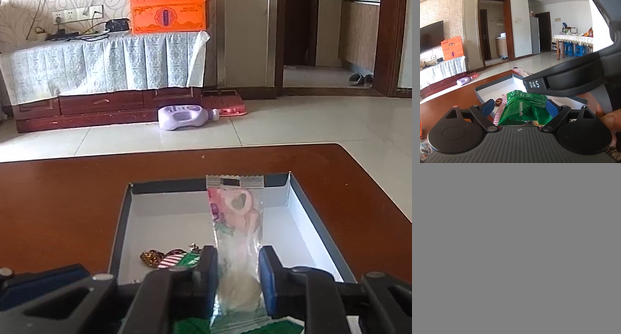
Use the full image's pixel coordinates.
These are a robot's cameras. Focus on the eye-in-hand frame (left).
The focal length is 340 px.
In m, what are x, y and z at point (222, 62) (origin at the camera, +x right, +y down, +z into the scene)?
(0.107, -0.693, 2.226)

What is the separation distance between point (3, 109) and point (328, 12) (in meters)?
3.27

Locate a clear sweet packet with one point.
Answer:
[237, 242]

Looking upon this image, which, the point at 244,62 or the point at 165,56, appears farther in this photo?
the point at 244,62

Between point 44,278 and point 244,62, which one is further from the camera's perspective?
point 244,62

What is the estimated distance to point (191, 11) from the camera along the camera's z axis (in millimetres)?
1670

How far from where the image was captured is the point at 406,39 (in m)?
2.25

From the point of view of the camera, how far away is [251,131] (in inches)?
71.04

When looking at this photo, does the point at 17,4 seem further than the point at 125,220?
Yes

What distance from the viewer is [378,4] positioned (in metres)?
2.58

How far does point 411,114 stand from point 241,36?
129.6 cm

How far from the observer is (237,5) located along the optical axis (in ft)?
6.73

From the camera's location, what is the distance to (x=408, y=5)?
2117 millimetres

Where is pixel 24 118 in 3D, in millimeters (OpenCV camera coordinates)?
(-1119, -294, 1902)

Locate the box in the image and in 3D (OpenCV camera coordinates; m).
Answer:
[303,210], at (0.088, 0.039, 0.302)

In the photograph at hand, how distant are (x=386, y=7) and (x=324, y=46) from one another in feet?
4.08

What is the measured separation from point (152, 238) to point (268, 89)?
7.055 ft

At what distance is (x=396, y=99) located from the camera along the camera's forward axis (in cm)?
243.8

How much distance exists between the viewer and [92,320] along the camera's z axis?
71 millimetres
